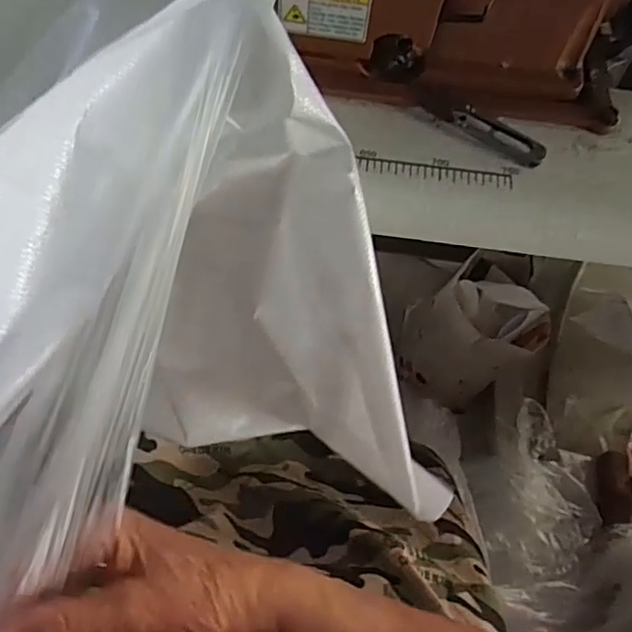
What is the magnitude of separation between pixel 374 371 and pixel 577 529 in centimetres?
74.6

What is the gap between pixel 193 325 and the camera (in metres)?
0.465

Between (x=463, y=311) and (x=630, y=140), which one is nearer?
(x=630, y=140)

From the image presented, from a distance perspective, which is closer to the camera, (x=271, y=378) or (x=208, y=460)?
(x=271, y=378)

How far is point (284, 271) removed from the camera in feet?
1.386

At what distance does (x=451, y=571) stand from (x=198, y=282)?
0.323 meters

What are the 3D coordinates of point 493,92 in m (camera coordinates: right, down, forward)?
(0.132, -0.167, 0.444)

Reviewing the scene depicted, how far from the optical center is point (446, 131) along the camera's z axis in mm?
435

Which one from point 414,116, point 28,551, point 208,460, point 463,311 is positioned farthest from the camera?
point 463,311

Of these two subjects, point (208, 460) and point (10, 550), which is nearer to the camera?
point (10, 550)

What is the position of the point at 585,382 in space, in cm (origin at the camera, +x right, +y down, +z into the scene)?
(50.6, 12.5, 111.9)

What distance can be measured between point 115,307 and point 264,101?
17.2 centimetres

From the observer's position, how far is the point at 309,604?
30.4 centimetres

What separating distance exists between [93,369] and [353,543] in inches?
11.79

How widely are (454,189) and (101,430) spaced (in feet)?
0.910

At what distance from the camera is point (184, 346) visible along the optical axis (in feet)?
1.526

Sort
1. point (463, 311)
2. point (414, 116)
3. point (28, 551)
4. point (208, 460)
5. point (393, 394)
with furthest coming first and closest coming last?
point (463, 311) > point (208, 460) > point (414, 116) > point (393, 394) > point (28, 551)

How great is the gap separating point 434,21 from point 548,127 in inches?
4.54

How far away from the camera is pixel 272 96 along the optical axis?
15.24 inches

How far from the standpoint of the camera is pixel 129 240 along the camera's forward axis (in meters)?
0.324

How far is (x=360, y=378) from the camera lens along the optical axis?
380 millimetres

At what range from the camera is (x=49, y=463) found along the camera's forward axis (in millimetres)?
282

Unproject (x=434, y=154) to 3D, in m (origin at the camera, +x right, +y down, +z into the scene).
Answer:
(0.085, -0.117, 0.429)
